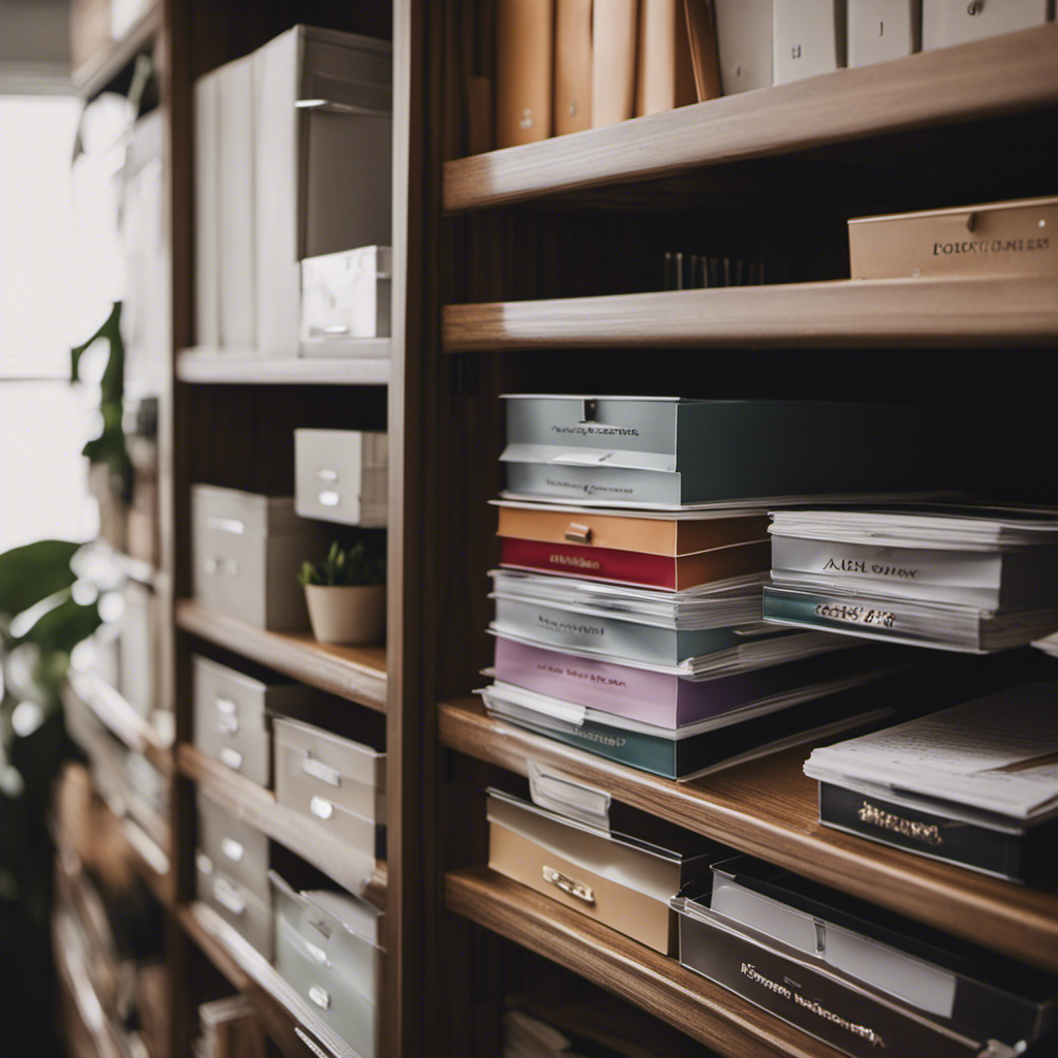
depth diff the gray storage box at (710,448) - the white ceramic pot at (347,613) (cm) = -37
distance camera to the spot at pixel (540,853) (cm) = 141
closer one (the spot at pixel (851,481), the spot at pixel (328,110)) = spot at pixel (851,481)
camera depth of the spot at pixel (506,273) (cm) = 146
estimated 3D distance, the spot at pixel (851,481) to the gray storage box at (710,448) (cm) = 15
